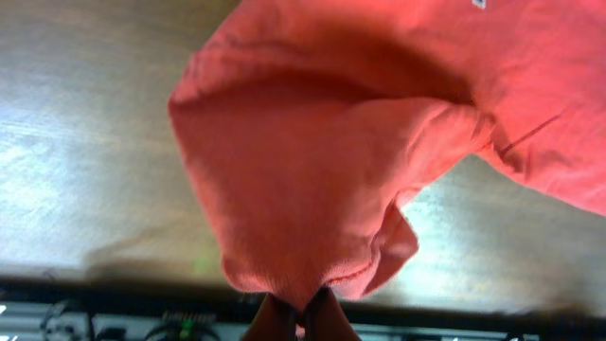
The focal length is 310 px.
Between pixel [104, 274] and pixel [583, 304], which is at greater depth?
pixel [583, 304]
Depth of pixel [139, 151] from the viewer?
~0.215 m
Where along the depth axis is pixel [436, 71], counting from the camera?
~0.211 m
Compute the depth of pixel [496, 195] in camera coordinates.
~0.272 m
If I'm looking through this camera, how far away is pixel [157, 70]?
~0.191 m
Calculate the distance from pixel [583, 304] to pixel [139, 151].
~0.511 m
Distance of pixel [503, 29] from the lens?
~0.200 m
